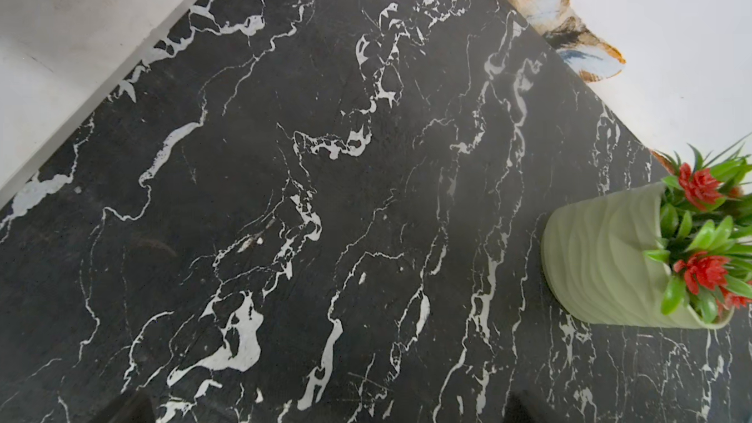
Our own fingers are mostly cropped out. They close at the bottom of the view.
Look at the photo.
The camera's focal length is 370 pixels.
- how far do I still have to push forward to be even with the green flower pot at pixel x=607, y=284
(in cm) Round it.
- 16 cm along the approach axis.
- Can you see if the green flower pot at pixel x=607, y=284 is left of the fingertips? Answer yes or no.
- No.
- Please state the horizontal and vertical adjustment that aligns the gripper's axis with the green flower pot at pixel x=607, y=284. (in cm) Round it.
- You'd move 21 cm right and 9 cm down.
